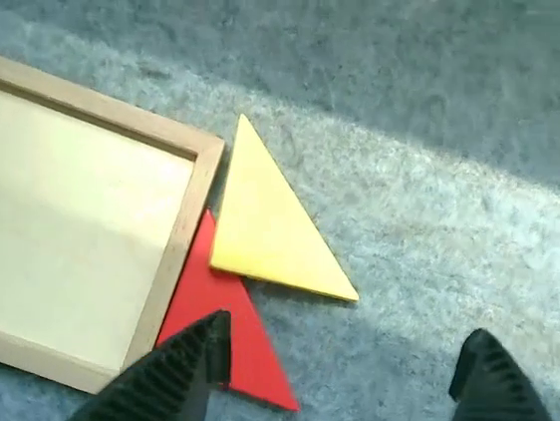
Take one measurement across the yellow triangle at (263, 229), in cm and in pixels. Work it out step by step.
True span ≈ 4.7 cm
Opposite edges: (210, 263), (302, 206)
Span in the image = √((302 − 210)² + (263 − 206)²) = 108 px
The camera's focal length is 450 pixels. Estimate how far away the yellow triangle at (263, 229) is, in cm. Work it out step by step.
Distance from the camera = focal length × true span / span in the image = 450 × 4.7 / 108 = 19.6 cm
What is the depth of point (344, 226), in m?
0.21
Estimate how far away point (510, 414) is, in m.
0.09
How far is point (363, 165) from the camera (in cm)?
21.0
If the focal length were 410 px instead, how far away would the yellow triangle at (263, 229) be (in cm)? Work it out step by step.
Distance from the camera = focal length × true span / span in the image = 410 × 4.7 / 108 = 17.8 cm
